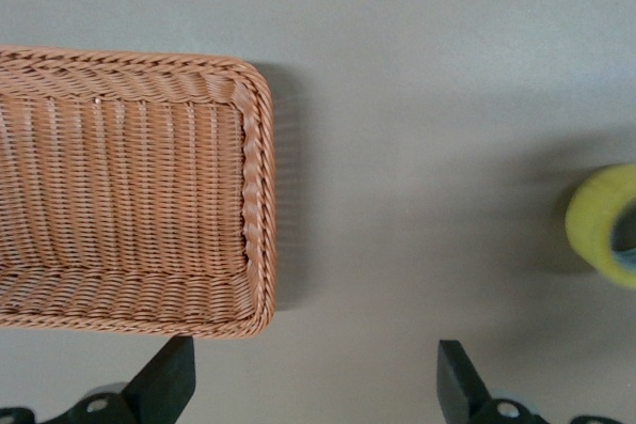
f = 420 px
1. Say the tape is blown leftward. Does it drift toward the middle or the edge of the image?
the middle
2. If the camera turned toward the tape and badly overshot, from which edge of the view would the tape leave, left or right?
left
